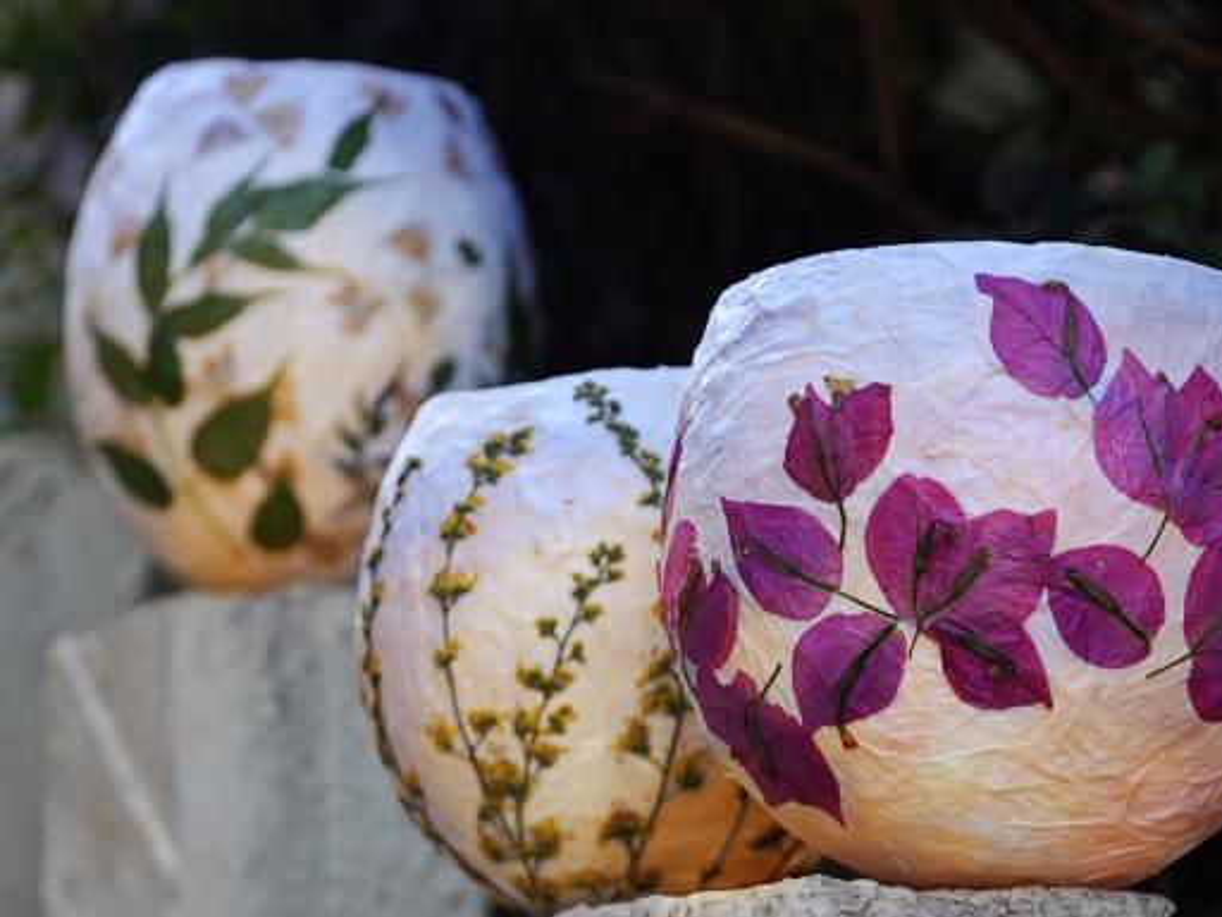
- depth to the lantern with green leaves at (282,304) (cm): 95
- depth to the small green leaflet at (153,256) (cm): 96
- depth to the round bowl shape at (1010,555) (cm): 66
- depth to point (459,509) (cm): 77
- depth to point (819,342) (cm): 68
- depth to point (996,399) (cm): 66
